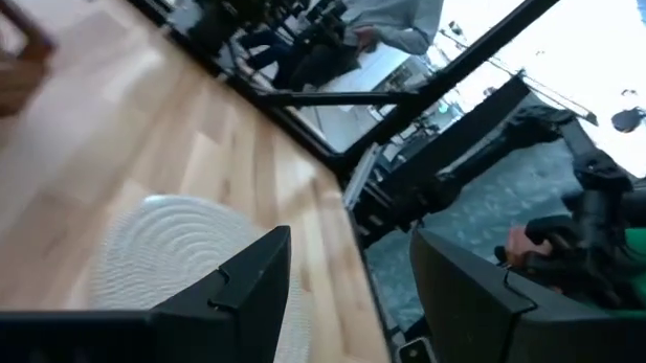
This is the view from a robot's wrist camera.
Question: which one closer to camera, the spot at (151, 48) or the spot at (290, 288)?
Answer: spot at (290, 288)

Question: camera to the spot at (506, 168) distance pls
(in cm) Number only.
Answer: 235.2

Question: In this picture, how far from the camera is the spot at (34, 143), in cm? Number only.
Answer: 24.1

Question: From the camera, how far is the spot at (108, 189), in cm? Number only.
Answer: 26.5

